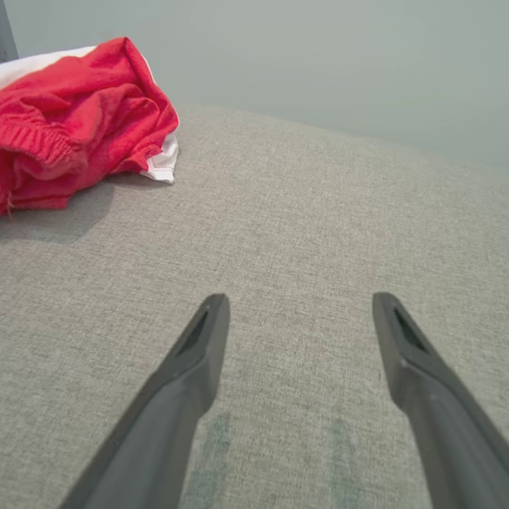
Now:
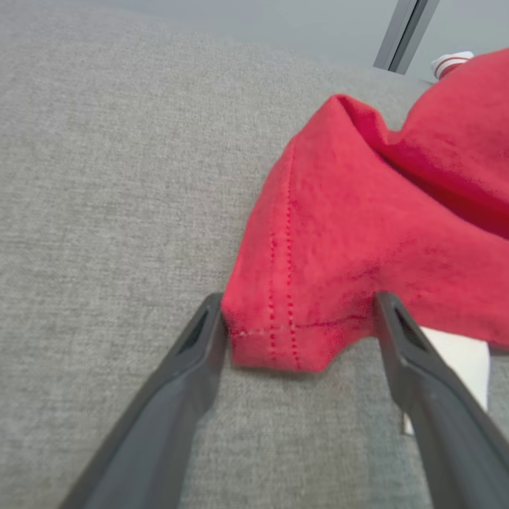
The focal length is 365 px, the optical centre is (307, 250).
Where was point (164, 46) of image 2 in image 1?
[382, 166]
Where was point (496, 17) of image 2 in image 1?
out of view
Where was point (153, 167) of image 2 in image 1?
[403, 254]
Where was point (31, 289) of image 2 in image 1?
[359, 317]
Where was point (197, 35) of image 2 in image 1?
[399, 156]
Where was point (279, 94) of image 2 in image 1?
[467, 206]
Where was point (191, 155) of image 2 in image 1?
[422, 248]
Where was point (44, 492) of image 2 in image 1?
[387, 418]
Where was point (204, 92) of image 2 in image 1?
[418, 204]
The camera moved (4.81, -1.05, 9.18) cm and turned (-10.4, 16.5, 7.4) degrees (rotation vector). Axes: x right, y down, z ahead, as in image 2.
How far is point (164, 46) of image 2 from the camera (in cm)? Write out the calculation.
Same point in image 1: (382, 166)
Lens distortion: small
With the camera's turn undone = (382, 166) rotated by (10.4, -16.5, -7.4) degrees = (261, 91)
Disparity in x = 261 - 164 = 97 px
Pixels from centre = 261 - 307 = -46 px
Depth = (focal length × move right - pixels from centre × move ahead) / disparity = (365 × 4.81 - (-46) × 9.18) / 97 = (1755.65 - (-422.28)) / 97 = 2177.93 / 97 = 22.5 cm
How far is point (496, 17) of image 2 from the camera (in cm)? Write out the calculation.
Same point in image 1: out of view, so can't triangulate
Depth ≈ 55.3 cm
